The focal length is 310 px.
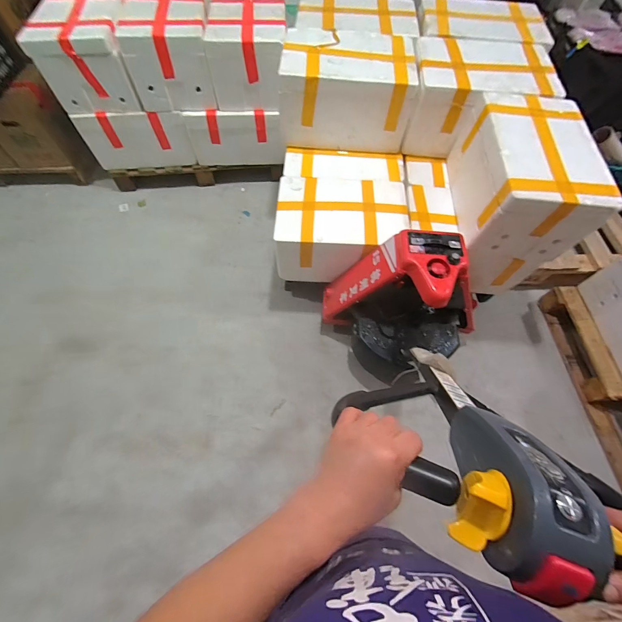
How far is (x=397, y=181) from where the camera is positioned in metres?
1.360

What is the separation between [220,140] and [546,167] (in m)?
1.488

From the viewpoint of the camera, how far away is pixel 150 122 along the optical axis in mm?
1557

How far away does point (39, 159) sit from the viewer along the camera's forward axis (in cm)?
171.2

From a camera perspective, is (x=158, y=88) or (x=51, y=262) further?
(x=51, y=262)

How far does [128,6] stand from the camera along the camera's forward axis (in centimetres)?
137.0

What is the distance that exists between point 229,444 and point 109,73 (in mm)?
1697

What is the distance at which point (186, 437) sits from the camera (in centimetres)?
126.8

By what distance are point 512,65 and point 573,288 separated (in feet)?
3.416

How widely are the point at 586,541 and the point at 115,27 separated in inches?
79.21

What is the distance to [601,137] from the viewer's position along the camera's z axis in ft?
5.198

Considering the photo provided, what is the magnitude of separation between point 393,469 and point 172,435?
1.226 metres

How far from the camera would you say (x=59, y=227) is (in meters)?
1.755

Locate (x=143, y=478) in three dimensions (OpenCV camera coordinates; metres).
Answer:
(-0.661, 0.661, 1.212)

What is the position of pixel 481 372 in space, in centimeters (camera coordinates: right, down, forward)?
(80.4, 28.8, 144.4)

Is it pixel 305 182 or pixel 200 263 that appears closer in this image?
pixel 305 182

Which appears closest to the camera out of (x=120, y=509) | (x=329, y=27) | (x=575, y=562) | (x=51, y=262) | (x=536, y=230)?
(x=575, y=562)

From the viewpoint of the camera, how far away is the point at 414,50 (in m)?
1.315

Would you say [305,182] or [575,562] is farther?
[305,182]

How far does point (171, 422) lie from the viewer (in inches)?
50.33

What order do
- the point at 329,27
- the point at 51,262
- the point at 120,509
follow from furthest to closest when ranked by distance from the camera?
the point at 51,262 → the point at 329,27 → the point at 120,509

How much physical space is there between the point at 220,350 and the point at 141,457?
517 mm

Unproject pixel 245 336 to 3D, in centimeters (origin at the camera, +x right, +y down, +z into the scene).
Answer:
(-30.5, 11.9, 142.0)
